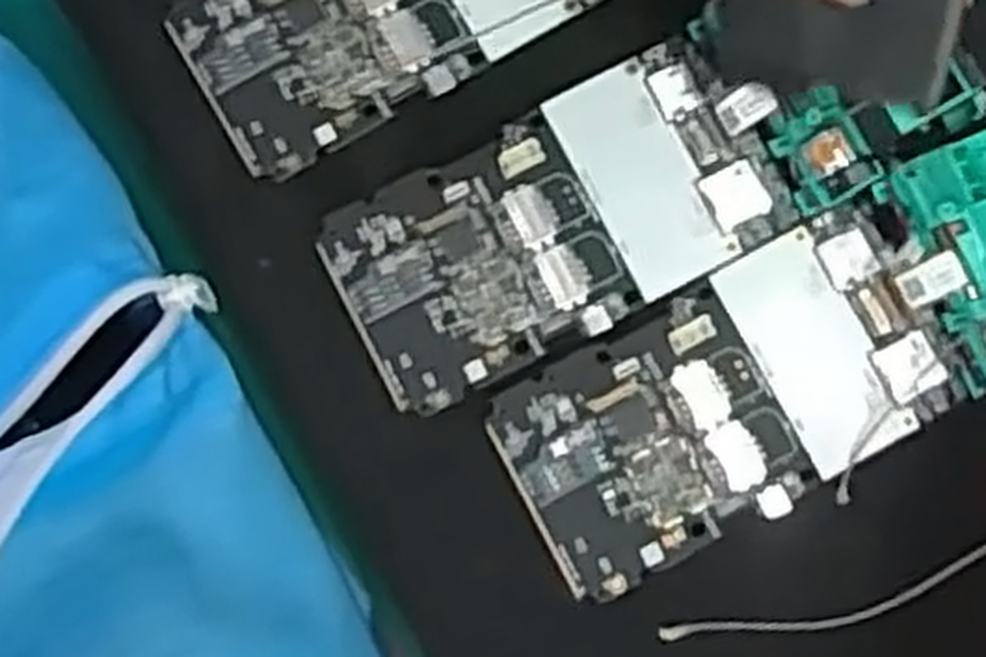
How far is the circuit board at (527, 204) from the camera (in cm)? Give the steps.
Opposite edges: (355, 328), (775, 102)
Actual size ≈ 13.9 cm
Size in pixels = √((775 − 355)² + (328 − 102)²) = 477 px
Focal length ≈ 1260 px
Distance = focal length × actual size ÷ size in pixels = 1260 × 13.9 ÷ 477 = 36.7 cm
